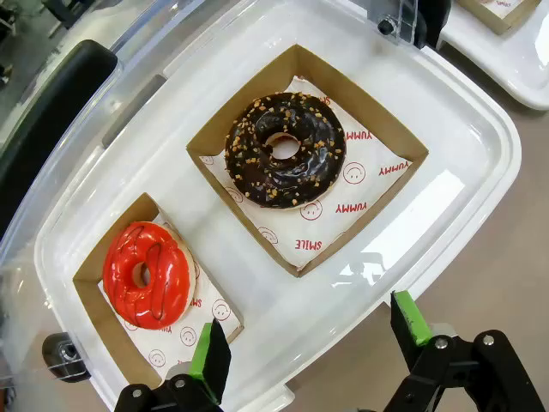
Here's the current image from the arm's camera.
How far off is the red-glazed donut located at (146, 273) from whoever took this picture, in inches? Depth: 9.8 inches.
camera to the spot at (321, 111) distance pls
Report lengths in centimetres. Estimated at 22.3 centimetres.
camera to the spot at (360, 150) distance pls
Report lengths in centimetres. About 23.5 centimetres from the camera.
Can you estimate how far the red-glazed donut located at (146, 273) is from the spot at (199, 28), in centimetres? 24.6 centimetres or so.
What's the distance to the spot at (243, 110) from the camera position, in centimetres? Depth: 24.4 centimetres.
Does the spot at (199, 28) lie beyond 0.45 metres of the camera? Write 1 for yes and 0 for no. 0
